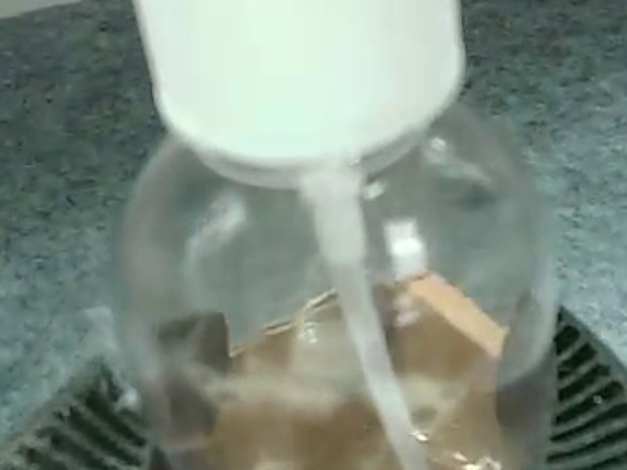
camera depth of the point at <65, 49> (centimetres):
25
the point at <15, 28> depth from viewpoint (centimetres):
26
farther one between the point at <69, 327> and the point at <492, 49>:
point at <492, 49>
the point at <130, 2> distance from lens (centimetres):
27
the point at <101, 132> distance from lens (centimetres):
23
